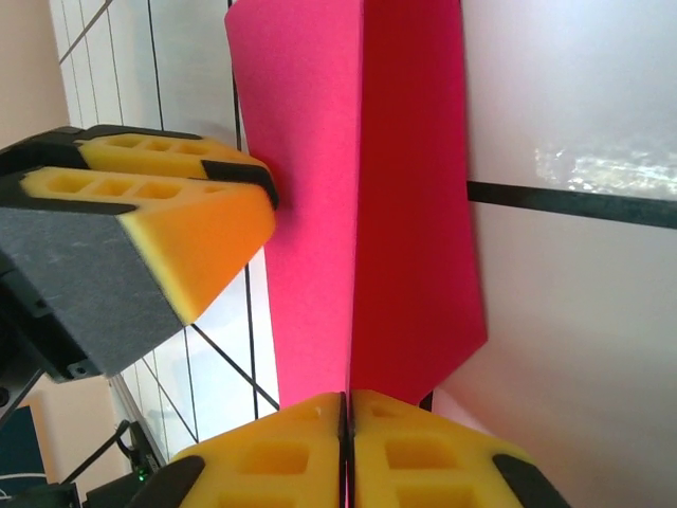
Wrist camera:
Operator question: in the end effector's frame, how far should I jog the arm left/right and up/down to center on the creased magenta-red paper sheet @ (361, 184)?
Right 2 millimetres, up 50 millimetres.
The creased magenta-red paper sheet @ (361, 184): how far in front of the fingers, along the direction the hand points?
Approximately 7 millimetres.
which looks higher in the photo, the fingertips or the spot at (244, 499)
The fingertips.
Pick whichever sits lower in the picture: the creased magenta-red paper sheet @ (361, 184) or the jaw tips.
The jaw tips.
